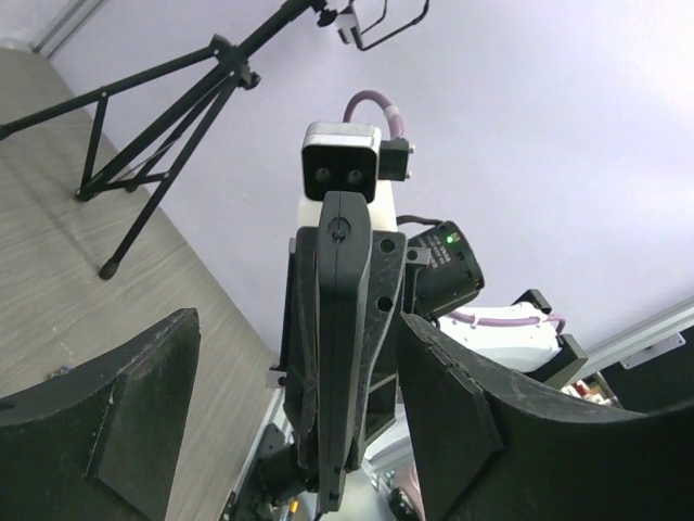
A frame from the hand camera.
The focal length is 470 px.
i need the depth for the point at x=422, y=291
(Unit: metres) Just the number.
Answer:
0.339
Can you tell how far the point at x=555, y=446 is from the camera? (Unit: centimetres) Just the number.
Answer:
5.8
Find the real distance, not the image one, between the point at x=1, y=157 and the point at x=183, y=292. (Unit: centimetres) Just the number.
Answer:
31.3
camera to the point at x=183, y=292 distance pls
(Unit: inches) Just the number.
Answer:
29.0
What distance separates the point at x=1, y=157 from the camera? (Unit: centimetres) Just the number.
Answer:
55.0
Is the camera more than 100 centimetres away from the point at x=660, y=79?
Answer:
No
